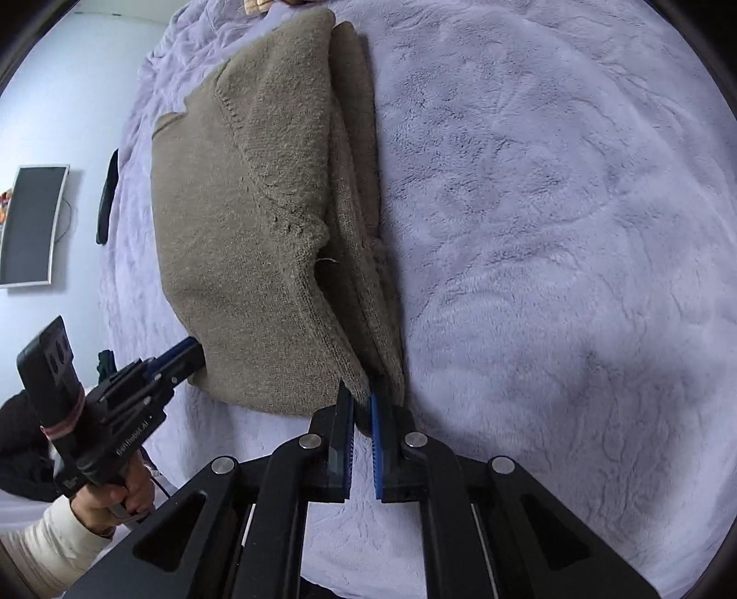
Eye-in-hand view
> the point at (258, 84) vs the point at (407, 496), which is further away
I think the point at (258, 84).
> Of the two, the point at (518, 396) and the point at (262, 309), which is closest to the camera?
The closer one is the point at (518, 396).
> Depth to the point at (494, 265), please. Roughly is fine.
Roughly 95 mm from the viewpoint.
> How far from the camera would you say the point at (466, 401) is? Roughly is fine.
Close to 99 mm.
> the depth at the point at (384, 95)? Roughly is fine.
Maybe 117 mm.
